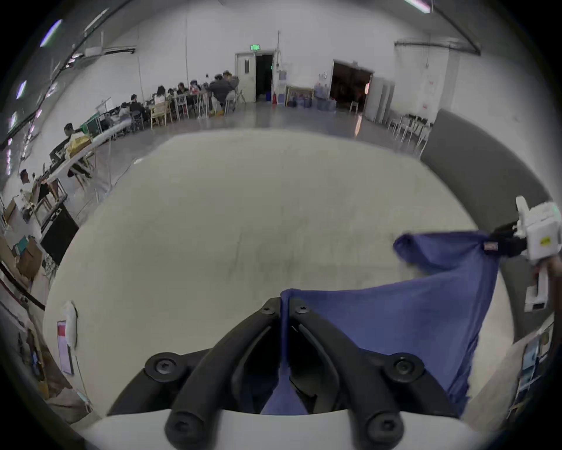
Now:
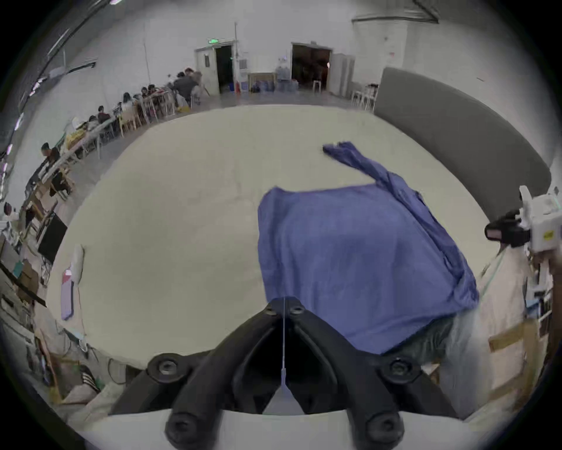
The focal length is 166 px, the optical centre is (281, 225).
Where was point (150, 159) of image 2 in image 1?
[154, 196]
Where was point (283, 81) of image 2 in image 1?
[321, 99]
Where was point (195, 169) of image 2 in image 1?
[201, 244]
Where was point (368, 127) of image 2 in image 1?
[419, 186]
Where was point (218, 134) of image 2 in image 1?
[241, 177]
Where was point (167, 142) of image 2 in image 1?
[179, 171]
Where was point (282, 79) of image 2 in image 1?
[320, 97]
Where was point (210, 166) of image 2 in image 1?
[222, 245]
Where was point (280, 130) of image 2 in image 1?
[322, 186]
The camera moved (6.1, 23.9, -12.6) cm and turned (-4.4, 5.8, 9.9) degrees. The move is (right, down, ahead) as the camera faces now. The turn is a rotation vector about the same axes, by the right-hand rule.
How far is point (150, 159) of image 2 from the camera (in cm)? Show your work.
Same point in image 1: (154, 196)
Lens distortion: too large to triangulate
Estimated depth ≈ 56.4 cm
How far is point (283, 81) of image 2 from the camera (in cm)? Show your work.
Same point in image 1: (321, 99)
Lens distortion: too large to triangulate
Estimated depth ≈ 436.5 cm
